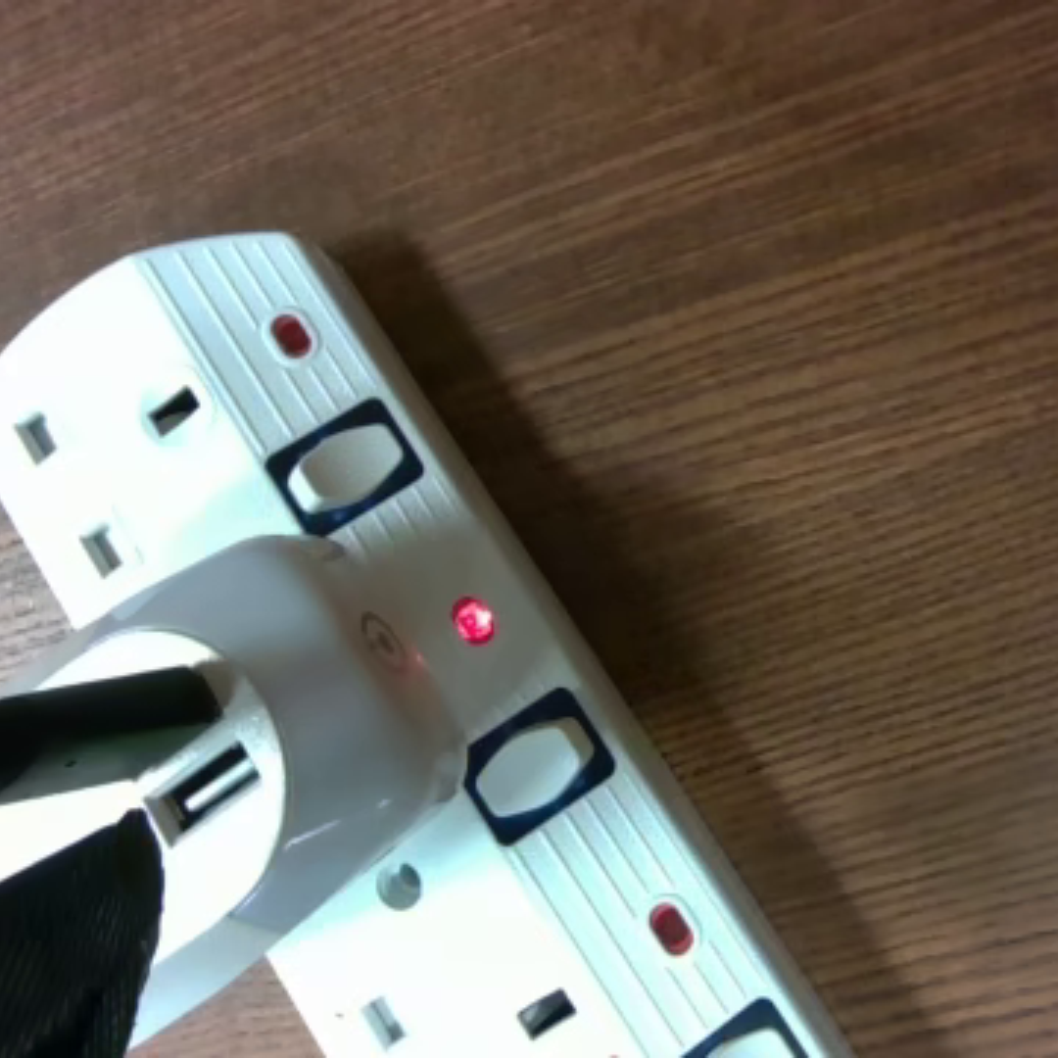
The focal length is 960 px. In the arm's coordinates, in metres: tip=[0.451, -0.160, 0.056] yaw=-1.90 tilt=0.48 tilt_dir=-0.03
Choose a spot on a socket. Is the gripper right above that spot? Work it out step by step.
Socket: pixel (568, 880)
Where the gripper would land: (678, 748)
Error right in the picture: about -0.015 m
Error up in the picture: about -0.016 m
Picture right, in the arm's axes = (cos(yaw), sin(yaw)) = (cos(-1.90), sin(-1.90)) = (-0.323, -0.946)
Picture up, in the arm's axes = (-sin(yaw), cos(yaw)) = (0.946, -0.323)
Move = error right * picture right + error up * picture up = -0.015 * (-0.323, -0.946) + (-0.016) * (0.946, -0.323) = (-0.010, 0.019) m
Target = tip + move = (0.451, -0.160) + (-0.010, 0.019) = (0.441, -0.141) m
Length of the move = sqrt((-0.010)^2 + 0.019^2) = 0.021 m
Lined up (within 0.02 m)? 0.021 >= 0.02, so no
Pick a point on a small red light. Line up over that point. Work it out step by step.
Small red light: pixel (474, 621)
Where the gripper would land: (678, 748)
Error right in the picture: about -0.031 m
Error up in the picture: about 0.021 m
Picture right, in the arm's axes = (cos(yaw), sin(yaw)) = (cos(-1.90), sin(-1.90)) = (-0.323, -0.946)
Picture up, in the arm's axes = (-sin(yaw), cos(yaw)) = (0.946, -0.323)
Move = error right * picture right + error up * picture up = -0.031 * (-0.323, -0.946) + 0.021 * (0.946, -0.323) = (0.030, 0.023) m
Target = tip + move = (0.451, -0.160) + (0.030, 0.023) = (0.481, -0.137) m
Length of the move = sqrt(0.030^2 + 0.023^2) = 0.038 m
Lined up before moving (within 0.02 m)? 0.038 >= 0.02, so no
